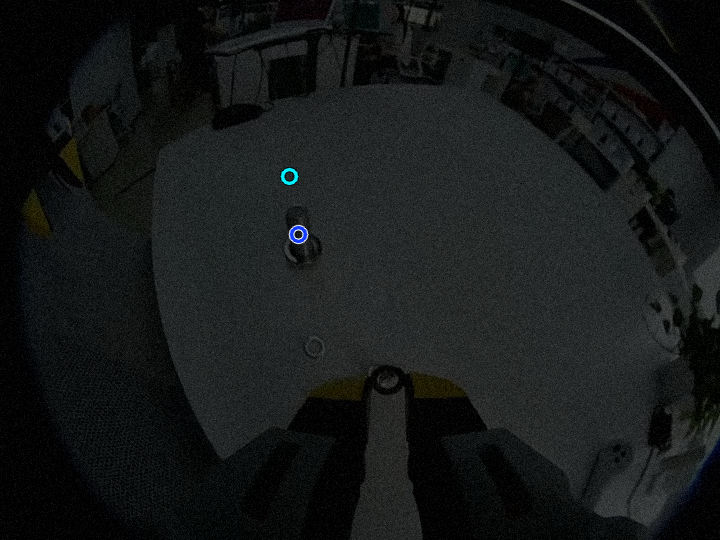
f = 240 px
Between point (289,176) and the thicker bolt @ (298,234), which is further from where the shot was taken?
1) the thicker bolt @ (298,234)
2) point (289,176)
2)
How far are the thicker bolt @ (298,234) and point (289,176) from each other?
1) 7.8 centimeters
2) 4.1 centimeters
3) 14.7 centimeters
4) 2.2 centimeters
3)
